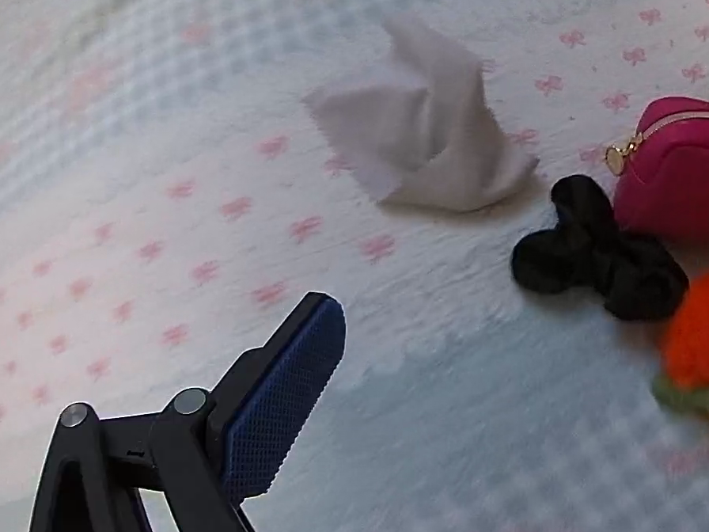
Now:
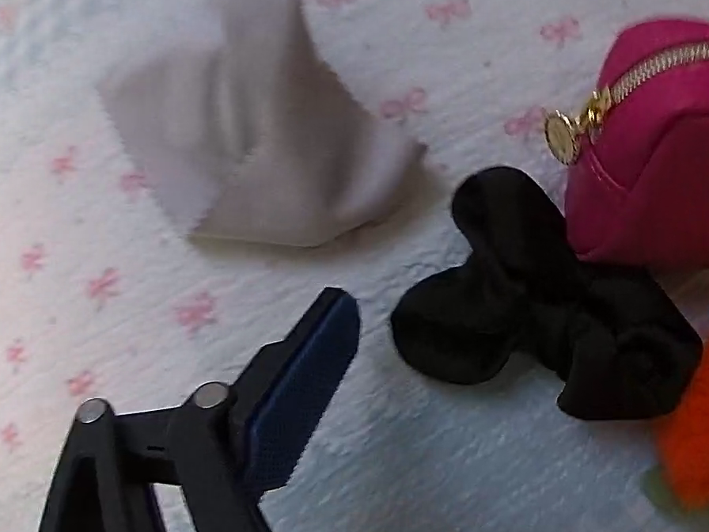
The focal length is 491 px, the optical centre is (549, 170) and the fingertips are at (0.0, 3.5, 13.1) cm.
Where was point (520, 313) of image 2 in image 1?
[586, 254]
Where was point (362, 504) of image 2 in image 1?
[472, 375]
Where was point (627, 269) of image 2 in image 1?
[646, 236]
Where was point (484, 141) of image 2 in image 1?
[571, 162]
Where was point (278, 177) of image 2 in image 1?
[453, 170]
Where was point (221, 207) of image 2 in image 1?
[409, 185]
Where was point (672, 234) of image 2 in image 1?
[674, 214]
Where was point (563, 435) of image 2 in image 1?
[604, 340]
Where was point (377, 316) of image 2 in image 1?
[500, 256]
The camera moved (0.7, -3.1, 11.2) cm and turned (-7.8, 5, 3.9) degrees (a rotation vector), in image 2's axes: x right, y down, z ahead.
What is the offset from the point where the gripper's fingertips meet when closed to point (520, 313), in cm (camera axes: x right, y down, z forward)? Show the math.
In image 1: (586, 254)
Lens distortion: small
Corrected for the turn = (586, 254) rotated by (7.8, -5, -3.9) degrees = (546, 185)
Disparity in y = 185 - 313 = -128 px
Pixels from centre = 185 - 170 = 15 px
Depth = (focal length * move down - pixels from centre * move ahead) / disparity = (491 * (-3.1) - 15 * 11.2) / (-128) = (-1522.1 - 168) / (-128) = -1690.1 / (-128) = 13.2 cm
Right of the camera ≈ -0.8 cm
Down from the camera ≈ 4.0 cm
Offset = (right, down, depth) - fingertips = (-0.8, 4.0, 13.2) - (0.0, 3.5, 13.1) = (-0.8, 0.5, 0.1) cm
If I closed now, would that point be between the fingertips? yes
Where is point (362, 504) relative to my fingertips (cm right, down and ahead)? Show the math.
In image 1: (472, 375)
Lens distortion: too large to triangulate
Estimated depth ≈ 11.8 cm
Right of the camera ≈ -5.8 cm
Down from the camera ≈ 10.4 cm
Offset = (right, down, depth) - fingertips = (-5.8, 10.4, 11.8) - (0.0, 3.5, 13.1) = (-5.8, 6.9, -1.3) cm
If I closed now, would that point be between the fingertips? no
